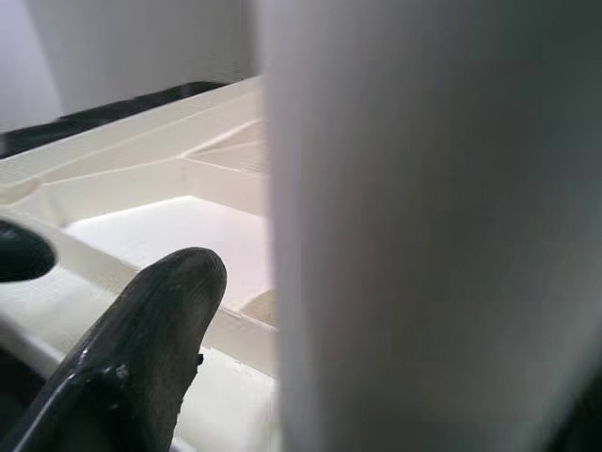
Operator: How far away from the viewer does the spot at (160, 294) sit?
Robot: Around 7.0 cm
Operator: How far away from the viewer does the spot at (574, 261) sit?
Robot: Around 8.1 cm
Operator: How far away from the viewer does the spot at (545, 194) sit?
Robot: Around 7.3 cm
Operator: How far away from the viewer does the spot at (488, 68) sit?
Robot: Around 6.8 cm
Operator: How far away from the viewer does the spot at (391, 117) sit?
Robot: Around 8.0 cm
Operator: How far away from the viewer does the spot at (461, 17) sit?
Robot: Around 6.9 cm
